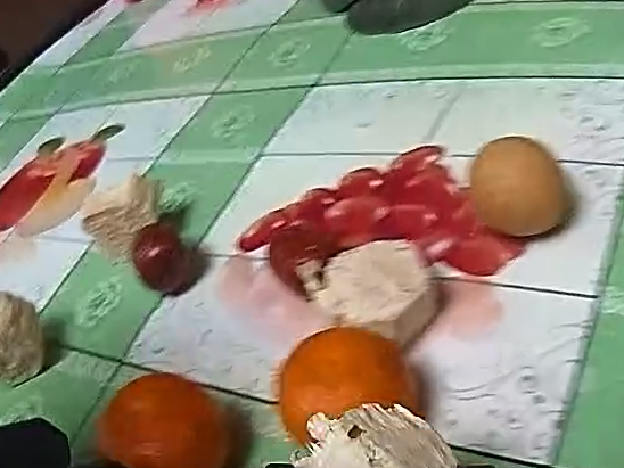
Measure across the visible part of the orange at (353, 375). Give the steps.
Physical size ≈ 2.9 cm
Edges: (278, 396), (404, 361)
Apparent size = sqrt((404 - 278)^2 + (396 - 361)^2) = 131 px
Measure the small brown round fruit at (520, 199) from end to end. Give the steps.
Physical size ≈ 2.7 cm
Edges: (500, 137), (533, 236)
Apparent size = sqrt((533 - 500)^2 + (236 - 137)^2) = 104 px
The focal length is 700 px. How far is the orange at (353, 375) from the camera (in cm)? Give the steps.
Depth = focal length * physical size / apparent size = 700 * 2.9 / 131 = 15.5 cm
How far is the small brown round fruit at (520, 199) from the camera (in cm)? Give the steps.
Depth = focal length * physical size / apparent size = 700 * 2.7 / 104 = 18.2 cm
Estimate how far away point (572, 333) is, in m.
0.164
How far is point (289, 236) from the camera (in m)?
0.203
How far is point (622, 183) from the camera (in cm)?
18.9
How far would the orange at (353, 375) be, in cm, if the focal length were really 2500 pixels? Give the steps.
Depth = focal length * physical size / apparent size = 2500 * 2.9 / 131 = 55.3 cm
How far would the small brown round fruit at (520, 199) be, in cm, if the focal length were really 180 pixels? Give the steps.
Depth = focal length * physical size / apparent size = 180 * 2.7 / 104 = 4.7 cm
